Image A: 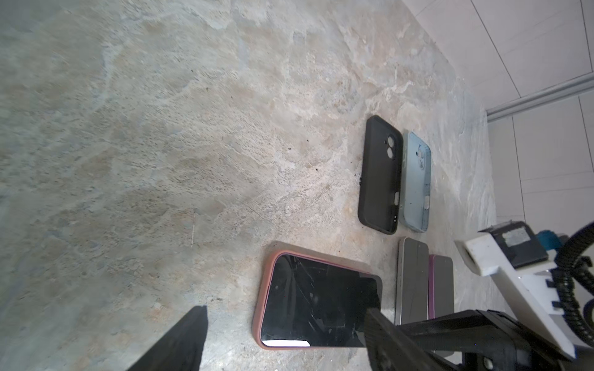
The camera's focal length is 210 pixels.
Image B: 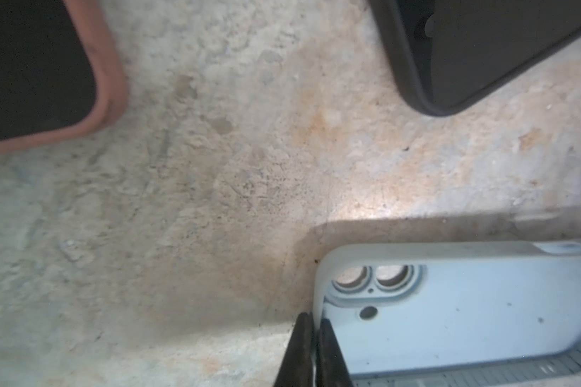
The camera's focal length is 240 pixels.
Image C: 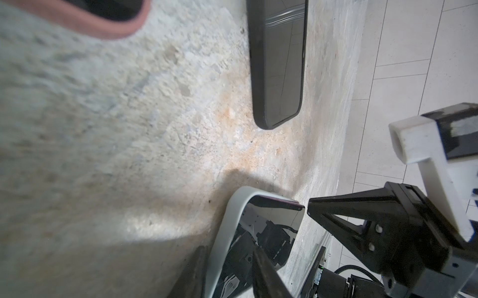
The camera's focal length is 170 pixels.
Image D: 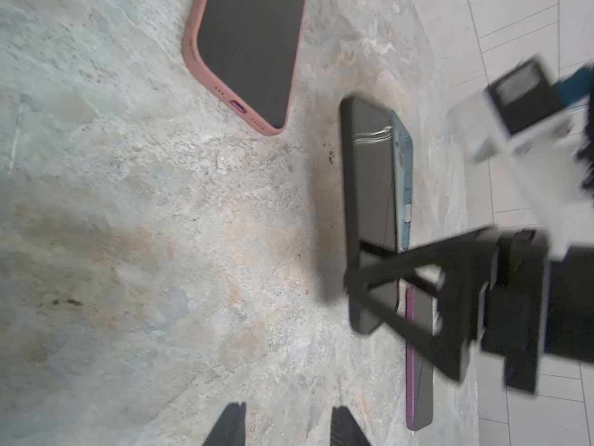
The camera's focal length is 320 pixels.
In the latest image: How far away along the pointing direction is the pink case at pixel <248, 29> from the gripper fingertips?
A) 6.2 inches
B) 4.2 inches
A
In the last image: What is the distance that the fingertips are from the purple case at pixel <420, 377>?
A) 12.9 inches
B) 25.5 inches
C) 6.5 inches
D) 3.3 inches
A
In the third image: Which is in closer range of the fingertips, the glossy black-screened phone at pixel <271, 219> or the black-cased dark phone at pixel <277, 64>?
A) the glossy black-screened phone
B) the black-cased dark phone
A
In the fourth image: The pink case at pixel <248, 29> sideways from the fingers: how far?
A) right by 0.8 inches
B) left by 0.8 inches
B
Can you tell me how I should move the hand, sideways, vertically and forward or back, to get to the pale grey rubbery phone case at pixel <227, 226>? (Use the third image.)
left by 0.0 inches / up by 0.4 inches / forward by 0.4 inches
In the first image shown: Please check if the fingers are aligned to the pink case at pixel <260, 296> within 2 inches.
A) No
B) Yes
A
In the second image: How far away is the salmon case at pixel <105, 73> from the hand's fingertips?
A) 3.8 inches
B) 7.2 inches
A
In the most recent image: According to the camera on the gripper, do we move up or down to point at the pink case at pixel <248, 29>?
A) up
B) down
A
